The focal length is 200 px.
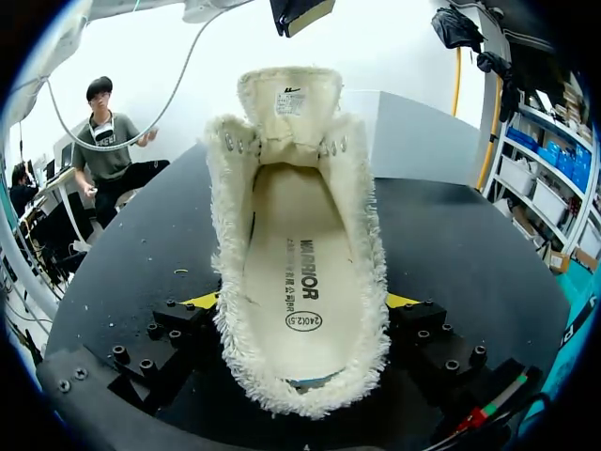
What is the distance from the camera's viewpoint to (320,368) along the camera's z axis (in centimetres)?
6.8

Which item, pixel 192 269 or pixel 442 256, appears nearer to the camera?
pixel 192 269

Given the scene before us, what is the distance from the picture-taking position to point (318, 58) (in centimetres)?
102.1

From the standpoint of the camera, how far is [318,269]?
0.385 feet

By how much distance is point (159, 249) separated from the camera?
148 millimetres

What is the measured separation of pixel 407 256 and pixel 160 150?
5.872 ft

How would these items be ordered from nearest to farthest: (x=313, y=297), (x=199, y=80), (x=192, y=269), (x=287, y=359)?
(x=287, y=359) → (x=313, y=297) → (x=192, y=269) → (x=199, y=80)

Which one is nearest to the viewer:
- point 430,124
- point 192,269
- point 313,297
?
point 313,297

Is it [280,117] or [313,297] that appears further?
[280,117]

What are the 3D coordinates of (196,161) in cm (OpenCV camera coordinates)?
(-21.6, -12.8, 35.6)

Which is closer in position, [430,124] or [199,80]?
[430,124]

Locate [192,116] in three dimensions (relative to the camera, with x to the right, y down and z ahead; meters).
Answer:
(-0.817, -0.791, 1.164)

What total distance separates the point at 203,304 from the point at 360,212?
0.086 m

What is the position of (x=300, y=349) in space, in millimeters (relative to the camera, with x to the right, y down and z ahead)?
(-1, 58, 78)

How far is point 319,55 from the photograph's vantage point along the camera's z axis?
3.303 feet

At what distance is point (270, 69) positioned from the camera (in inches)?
5.07

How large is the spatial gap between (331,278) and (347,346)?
1.68 inches

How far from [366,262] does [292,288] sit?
0.149 feet

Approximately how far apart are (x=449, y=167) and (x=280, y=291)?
0.405m

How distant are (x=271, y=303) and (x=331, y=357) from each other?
1.69 inches

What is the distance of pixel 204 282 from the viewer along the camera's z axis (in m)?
0.127

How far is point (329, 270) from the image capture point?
0.380ft

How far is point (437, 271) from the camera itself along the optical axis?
0.469 feet
